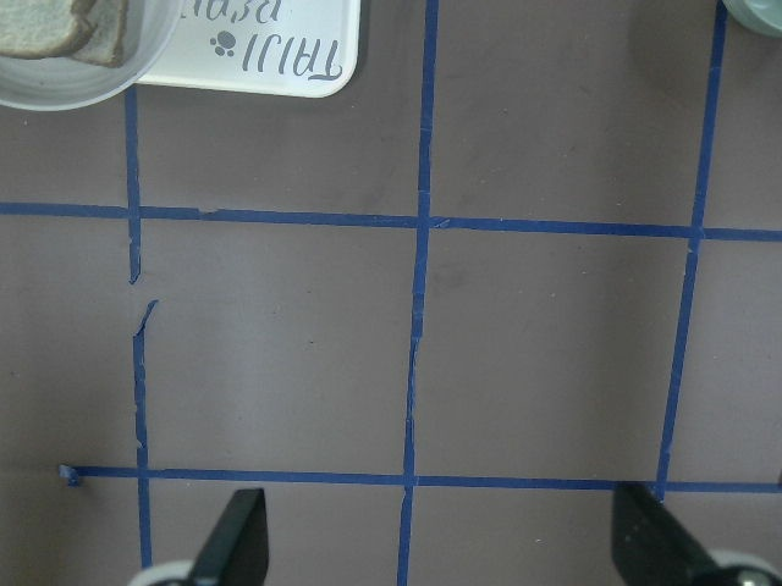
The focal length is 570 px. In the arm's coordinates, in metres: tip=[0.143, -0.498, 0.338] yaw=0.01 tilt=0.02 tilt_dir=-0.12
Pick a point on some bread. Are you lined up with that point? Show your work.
Bread: at (39, 29)
Where the gripper would land: (400, 315)
Gap right in the picture ≈ -0.216 m
Gap up in the picture ≈ 0.198 m
Picture right, in the arm's axes = (cos(yaw), sin(yaw)) = (cos(0.01), sin(0.01)) = (1.000, 0.010)
Picture up, in the arm's axes = (-sin(yaw), cos(yaw)) = (-0.010, 1.000)
Move = gap right * picture right + gap up * picture up = -0.216 * (1.000, 0.010) + 0.198 * (-0.010, 1.000) = (-0.218, 0.196) m
New position = tip + move = (0.143, -0.498) + (-0.218, 0.196) = (-0.075, -0.302) m
Length of the move = sqrt((-0.218)^2 + 0.196^2) = 0.293 m
Lined up (within 0.02 m)? 0.293 >= 0.02, so no
